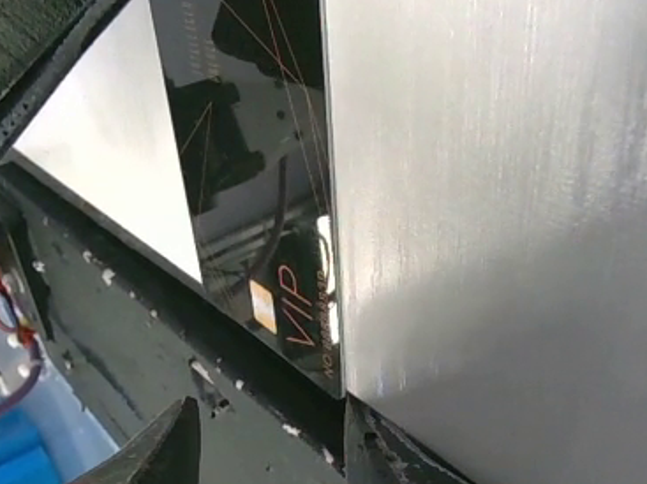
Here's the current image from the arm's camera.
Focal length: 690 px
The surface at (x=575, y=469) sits 9.2cm from the camera.
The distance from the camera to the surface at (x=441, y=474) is 9.7cm.
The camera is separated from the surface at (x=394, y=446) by 10.9cm.
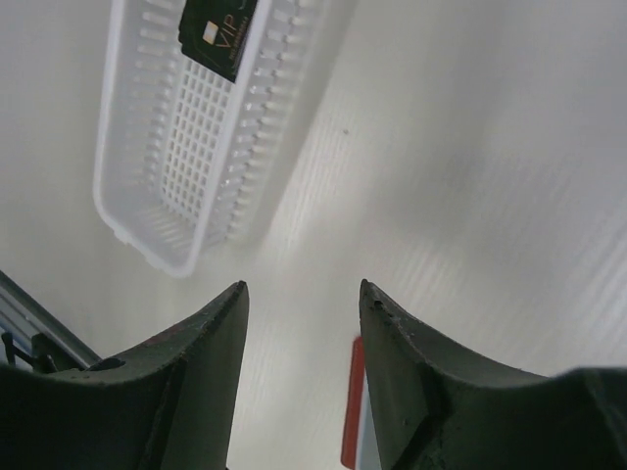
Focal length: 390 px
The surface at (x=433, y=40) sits 17.8cm from the camera.
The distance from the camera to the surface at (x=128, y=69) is 24.5cm.
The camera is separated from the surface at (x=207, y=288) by 29.8cm.
